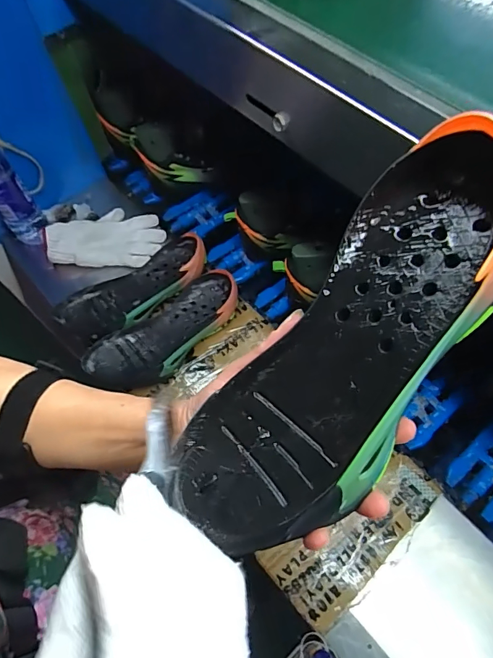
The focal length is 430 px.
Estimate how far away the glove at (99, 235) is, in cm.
76.4
